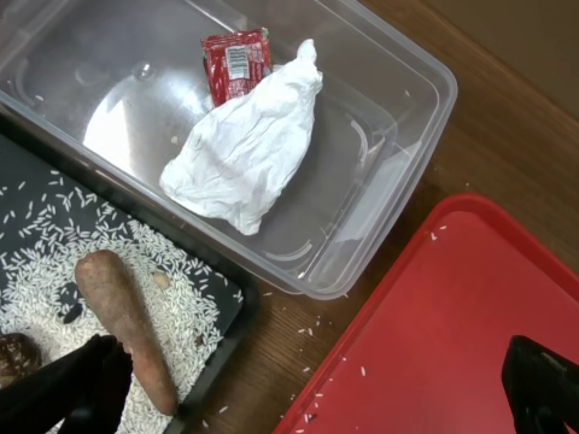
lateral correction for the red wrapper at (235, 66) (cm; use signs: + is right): -6.5
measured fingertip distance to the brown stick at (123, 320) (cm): 21.7
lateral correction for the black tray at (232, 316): left
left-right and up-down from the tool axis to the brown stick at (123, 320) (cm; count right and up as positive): (-13.1, -10.7)
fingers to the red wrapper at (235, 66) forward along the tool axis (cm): 26.7
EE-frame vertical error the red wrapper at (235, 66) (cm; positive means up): 4.3
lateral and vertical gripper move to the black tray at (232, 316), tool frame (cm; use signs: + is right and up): (-6.6, -13.2)
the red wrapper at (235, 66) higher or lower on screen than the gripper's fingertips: higher
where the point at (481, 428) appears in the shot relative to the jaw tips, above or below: below
